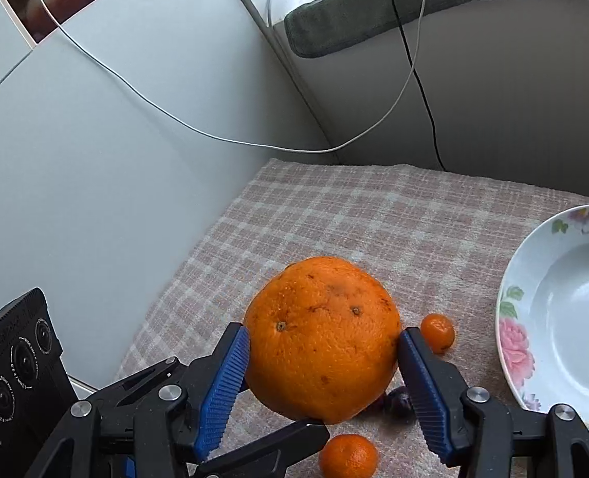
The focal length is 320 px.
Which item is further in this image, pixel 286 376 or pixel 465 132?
pixel 465 132

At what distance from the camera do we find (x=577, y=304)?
5.93 inches

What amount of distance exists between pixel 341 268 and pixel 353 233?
18.4 centimetres

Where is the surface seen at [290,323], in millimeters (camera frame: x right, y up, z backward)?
(-2, -32, -117)

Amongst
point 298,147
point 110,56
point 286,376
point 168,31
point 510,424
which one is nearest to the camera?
point 510,424

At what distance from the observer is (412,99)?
15.16 inches

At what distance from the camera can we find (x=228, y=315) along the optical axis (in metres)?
0.333

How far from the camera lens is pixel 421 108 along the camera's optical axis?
1.265 feet

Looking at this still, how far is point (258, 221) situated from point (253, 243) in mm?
39

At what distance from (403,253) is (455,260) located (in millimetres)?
49

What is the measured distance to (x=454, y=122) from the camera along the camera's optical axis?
1.207 feet

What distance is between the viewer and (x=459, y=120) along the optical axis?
0.360 m

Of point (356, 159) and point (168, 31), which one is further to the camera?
point (356, 159)

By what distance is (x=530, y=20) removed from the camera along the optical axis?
0.197 meters

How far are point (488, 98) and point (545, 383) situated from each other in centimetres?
32.7

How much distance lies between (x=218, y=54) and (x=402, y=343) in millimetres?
483

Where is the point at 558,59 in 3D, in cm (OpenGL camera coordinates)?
(27.2, 19.7, -20.4)

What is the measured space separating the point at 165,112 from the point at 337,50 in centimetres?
26.3

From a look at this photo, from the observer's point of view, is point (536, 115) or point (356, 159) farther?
point (356, 159)

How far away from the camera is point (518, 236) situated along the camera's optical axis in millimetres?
216

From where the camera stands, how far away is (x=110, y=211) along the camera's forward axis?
1.239 feet

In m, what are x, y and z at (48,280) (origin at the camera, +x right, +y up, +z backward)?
(-0.333, -0.050, -0.329)

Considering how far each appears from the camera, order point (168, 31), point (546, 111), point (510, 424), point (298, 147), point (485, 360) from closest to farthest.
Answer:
point (510, 424) < point (485, 360) < point (546, 111) < point (168, 31) < point (298, 147)
